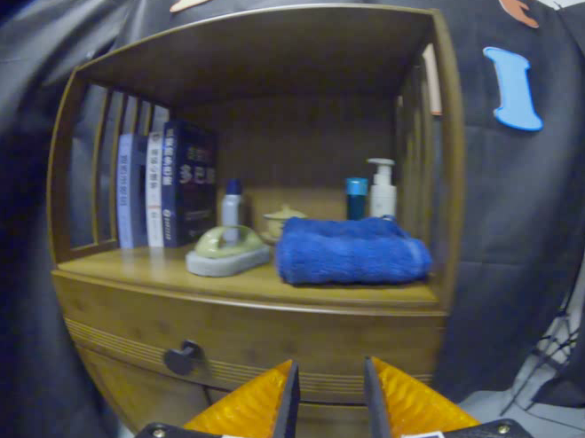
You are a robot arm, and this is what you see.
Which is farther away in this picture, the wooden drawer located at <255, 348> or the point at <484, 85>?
The point at <484, 85>.
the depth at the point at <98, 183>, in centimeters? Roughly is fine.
44cm.
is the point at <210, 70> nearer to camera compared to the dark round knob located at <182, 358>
No.
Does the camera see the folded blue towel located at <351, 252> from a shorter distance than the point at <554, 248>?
Yes.
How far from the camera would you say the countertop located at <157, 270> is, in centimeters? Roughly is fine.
36cm.
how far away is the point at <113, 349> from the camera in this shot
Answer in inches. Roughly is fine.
13in.
